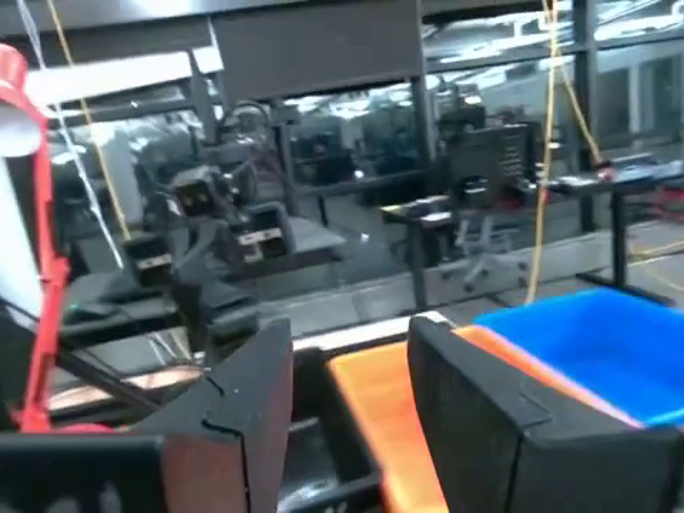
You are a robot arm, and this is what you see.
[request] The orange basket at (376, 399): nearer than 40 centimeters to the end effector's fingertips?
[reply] Yep
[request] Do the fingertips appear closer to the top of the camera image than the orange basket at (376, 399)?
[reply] Yep
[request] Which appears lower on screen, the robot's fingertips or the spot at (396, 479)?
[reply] The spot at (396, 479)
